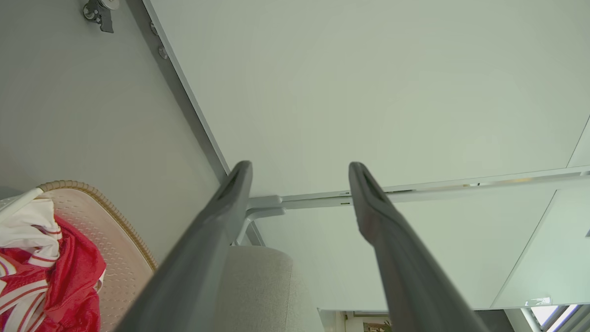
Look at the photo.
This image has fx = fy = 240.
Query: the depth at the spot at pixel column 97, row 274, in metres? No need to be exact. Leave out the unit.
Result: 0.35
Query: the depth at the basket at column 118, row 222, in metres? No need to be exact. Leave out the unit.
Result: 0.38
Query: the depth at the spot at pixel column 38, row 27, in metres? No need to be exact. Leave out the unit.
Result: 0.40
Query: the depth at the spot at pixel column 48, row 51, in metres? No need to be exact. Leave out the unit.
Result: 0.41
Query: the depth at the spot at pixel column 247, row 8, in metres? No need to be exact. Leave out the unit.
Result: 0.56
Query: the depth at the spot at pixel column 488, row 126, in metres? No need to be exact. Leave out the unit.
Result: 0.69
